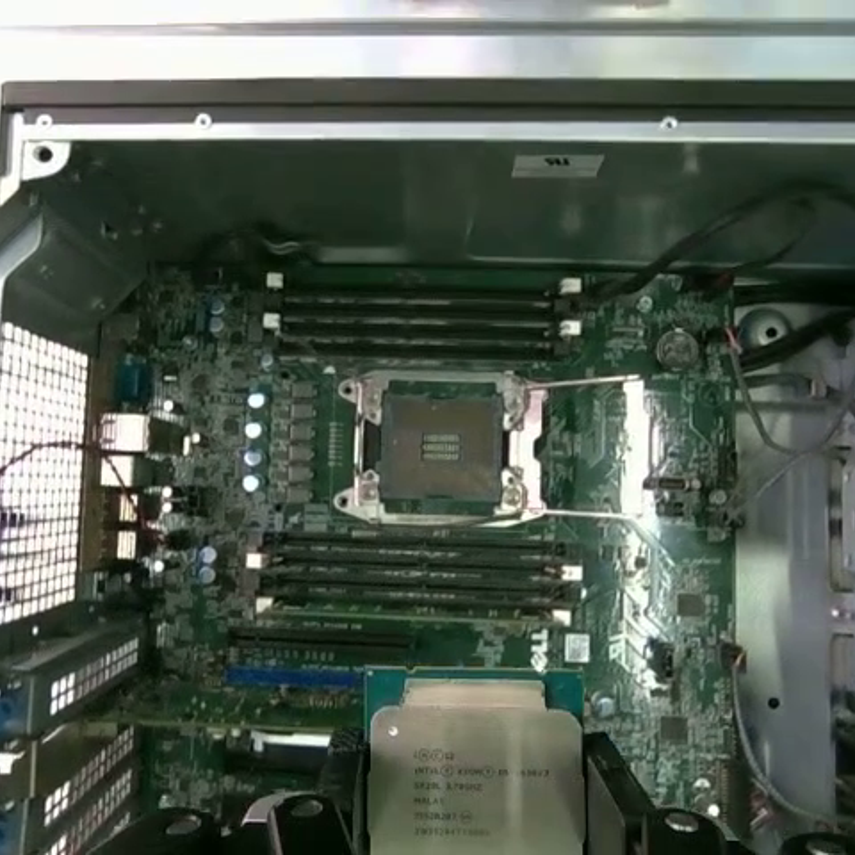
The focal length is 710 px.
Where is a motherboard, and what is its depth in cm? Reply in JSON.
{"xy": [656, 537], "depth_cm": 33.9}
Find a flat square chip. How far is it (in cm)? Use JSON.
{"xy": [476, 777], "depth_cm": 13.3}
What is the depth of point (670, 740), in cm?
33.1
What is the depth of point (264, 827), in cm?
10.2
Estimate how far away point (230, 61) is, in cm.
21.0
